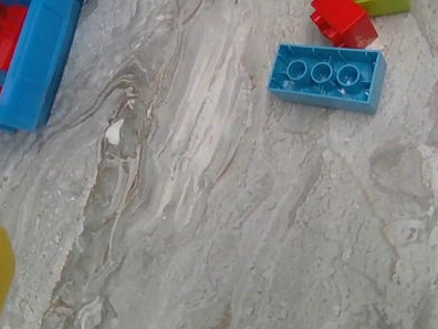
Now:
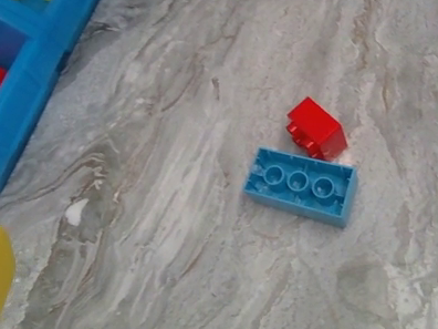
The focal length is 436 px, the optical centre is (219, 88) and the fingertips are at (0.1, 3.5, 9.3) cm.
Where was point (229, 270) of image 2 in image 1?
[263, 168]
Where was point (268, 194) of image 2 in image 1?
[293, 90]
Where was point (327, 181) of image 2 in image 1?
[353, 68]
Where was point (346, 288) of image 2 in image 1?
[379, 172]
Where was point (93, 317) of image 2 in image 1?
[142, 223]
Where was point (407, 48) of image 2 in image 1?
out of view
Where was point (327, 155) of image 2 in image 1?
[353, 43]
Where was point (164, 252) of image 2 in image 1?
[199, 158]
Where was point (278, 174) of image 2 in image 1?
[301, 68]
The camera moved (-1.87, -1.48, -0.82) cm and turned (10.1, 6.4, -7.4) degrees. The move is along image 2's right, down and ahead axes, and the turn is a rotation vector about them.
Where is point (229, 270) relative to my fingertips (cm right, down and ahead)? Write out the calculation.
Match in image 1: (263, 168)
Lens distortion: small
Without the rotation = (263, 168) rotated by (-10.1, -6.4, 7.4) degrees = (199, 253)
Parallax in x = 199 − 229 = -30 px
Pixels from centre = 199 − 219 = -20 px
Depth = (focal length × move right − pixels from centre × move ahead) / parallax = (436 × (-1.87) − (-20) × (-0.82)) / (-30) = (-815.32 − 16.4) / (-30) = -831.72 / (-30) = 27.7 cm
Right of the camera = (x − centre x) × depth / focal length = (229 − 219) × 27.7 / 436 = 0.6 cm
Down from the camera = (y − centre y) × depth / focal length = (270 − 88) × 27.7 / 436 = 11.6 cm
From the fingertips = (right, down, depth) − fingertips = (0.6, 11.6, 27.7) − (0.1, 3.5, 9.3) = (0.5, 8.1, 18.4) cm
Between the fingers? no
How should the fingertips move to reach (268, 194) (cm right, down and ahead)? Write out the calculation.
Match in image 1: (293, 90)
Lens distortion: small
Without the rotation = (293, 90) rotated by (-10.1, -6.4, 7.4) degrees = (239, 174)
Parallax in x = 239 − 268 = -29 px
Pixels from centre = 239 − 219 = 20 px
Depth = (focal length × move right − pixels from centre × move ahead) / parallax = (436 × (-1.87) − 20 × (-0.82)) / (-29) = (-815.32 − (-16.4)) / (-29) = -798.92 / (-29) = 27.5 cm
Right of the camera = (x − centre x) × depth / focal length = (268 − 219) × 27.5 / 436 = 3.1 cm
Down from the camera = (y − centre y) × depth / focal length = (194 − 88) × 27.5 / 436 = 6.7 cm
From the fingertips = (right, down, depth) − fingertips = (3.1, 6.7, 27.5) − (0.1, 3.5, 9.3) = (3.0, 3.2, 18.2) cm
Between the fingers? no
